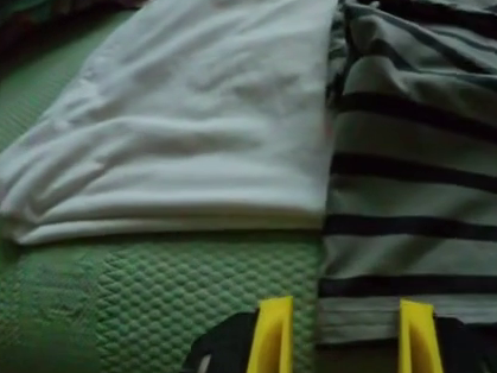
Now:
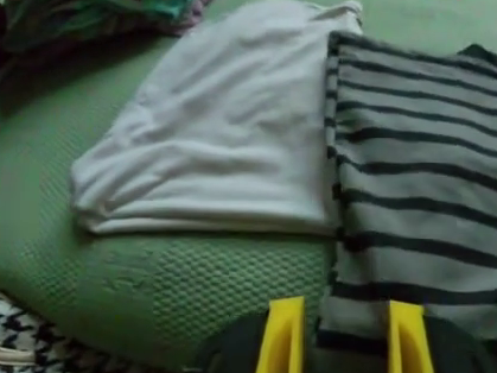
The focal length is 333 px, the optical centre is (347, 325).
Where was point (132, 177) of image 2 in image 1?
[68, 167]
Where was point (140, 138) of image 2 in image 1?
[81, 117]
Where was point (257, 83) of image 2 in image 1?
[232, 43]
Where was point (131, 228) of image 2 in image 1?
[65, 235]
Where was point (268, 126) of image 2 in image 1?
[246, 92]
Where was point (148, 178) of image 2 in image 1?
[89, 167]
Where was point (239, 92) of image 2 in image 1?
[207, 54]
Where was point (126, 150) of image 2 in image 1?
[63, 134]
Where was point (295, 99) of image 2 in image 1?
[281, 57]
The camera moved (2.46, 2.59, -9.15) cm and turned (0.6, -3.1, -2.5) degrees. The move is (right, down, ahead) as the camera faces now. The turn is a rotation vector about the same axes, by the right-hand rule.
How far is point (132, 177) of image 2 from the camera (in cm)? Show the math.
Match in image 1: (68, 167)
Lens distortion: too large to triangulate
Estimated depth ≈ 30.4 cm
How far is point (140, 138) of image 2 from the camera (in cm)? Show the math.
Match in image 1: (81, 117)
Lens distortion: too large to triangulate
Estimated depth ≈ 31.6 cm
